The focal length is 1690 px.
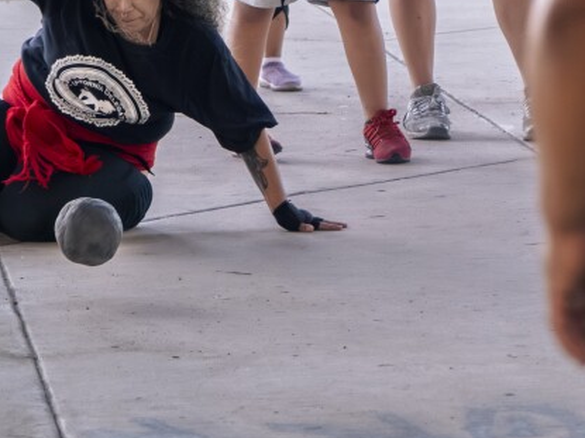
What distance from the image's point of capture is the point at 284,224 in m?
4.71

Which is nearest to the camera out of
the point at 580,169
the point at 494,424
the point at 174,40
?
the point at 580,169

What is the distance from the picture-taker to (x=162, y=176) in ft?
17.8

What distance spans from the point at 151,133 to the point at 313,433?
1.75 meters

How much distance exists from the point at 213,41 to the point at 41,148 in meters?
0.57

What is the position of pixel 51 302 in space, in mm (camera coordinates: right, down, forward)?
(-584, 202, 4135)

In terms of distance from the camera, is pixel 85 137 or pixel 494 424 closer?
pixel 494 424

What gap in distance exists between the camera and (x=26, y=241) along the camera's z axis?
185 inches

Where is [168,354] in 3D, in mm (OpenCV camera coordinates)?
(-274, 299, 3751)

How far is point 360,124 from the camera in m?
6.07

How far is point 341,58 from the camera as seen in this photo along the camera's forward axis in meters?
7.34

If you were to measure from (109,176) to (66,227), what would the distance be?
16.2 inches

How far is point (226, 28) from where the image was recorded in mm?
5707

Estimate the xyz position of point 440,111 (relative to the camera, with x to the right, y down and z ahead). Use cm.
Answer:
(51, -37, 584)

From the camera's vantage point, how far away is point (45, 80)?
473cm

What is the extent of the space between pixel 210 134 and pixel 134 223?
1278 millimetres

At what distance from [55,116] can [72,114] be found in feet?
0.21

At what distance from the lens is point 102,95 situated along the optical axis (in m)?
4.65

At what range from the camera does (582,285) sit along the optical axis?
1401 millimetres

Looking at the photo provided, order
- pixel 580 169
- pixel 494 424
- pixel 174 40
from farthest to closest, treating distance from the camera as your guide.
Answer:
pixel 174 40 → pixel 494 424 → pixel 580 169

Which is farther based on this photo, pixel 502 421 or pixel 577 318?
pixel 502 421

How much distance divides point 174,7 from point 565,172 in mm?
3401
